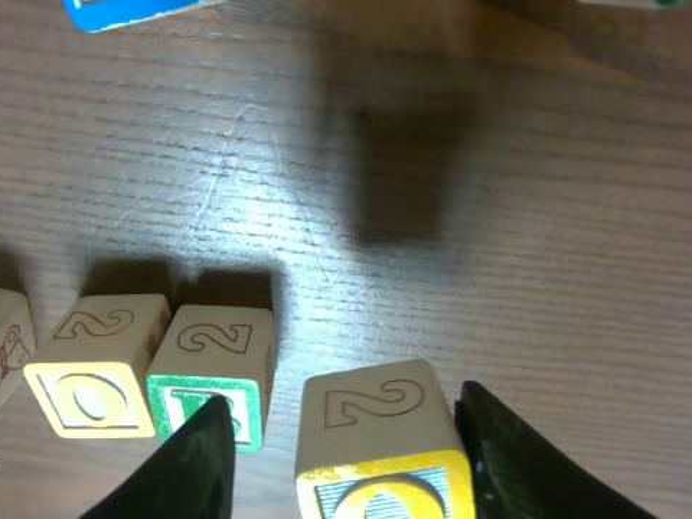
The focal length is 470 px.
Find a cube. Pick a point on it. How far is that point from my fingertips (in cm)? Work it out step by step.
Where the fingertips would meet: at (331, 429), depth ≈ 9.5 cm
Cube: at (381, 453), depth ≈ 8.3 cm
Ahead = object depth - fingertip depth = 8.3 - 9.5 = -1.2 cm
Right of the fingertips ≈ 0.9 cm
Down from the fingertips ≈ 0.0 cm
Straight-line distance = √(ahead² + right² + down²) = √((-1.2)² + 0.9² + 0.0²) = 1.5 cm
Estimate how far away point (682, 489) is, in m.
0.190
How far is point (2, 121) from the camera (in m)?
0.118
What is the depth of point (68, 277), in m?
0.142
